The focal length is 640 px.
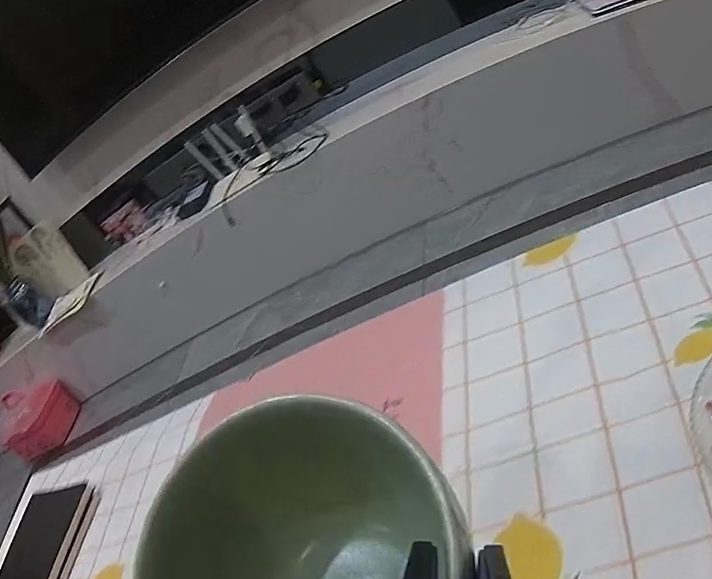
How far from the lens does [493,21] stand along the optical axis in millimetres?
1656

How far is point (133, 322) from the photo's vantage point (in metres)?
1.933

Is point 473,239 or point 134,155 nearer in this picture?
point 473,239

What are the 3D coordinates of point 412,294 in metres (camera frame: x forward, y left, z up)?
(1.450, -0.127, -0.010)

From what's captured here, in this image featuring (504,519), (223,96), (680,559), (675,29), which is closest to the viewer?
(680,559)

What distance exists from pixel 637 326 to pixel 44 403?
6.672ft

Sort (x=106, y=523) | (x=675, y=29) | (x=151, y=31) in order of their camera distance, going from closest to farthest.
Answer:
(x=106, y=523), (x=675, y=29), (x=151, y=31)

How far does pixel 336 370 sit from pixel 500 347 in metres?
0.176

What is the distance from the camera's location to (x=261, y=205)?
167.7 centimetres

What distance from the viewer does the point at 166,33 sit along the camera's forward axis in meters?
1.575

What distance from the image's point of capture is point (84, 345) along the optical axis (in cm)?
200.9

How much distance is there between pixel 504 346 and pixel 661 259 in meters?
0.147

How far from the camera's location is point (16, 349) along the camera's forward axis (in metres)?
2.083

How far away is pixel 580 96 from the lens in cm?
142.0

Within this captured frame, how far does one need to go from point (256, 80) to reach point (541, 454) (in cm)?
157.3

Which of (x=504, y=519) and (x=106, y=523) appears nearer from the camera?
(x=504, y=519)

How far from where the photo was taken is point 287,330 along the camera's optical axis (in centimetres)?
164.6

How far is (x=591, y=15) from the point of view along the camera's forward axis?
1365mm

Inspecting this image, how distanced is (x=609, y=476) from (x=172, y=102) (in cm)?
173.9

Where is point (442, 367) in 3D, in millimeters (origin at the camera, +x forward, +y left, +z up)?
(527, -72, -64)

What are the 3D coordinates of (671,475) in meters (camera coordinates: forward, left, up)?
(0.335, -0.185, -0.106)

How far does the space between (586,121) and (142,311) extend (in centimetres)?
135.9

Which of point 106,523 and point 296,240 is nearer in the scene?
point 106,523
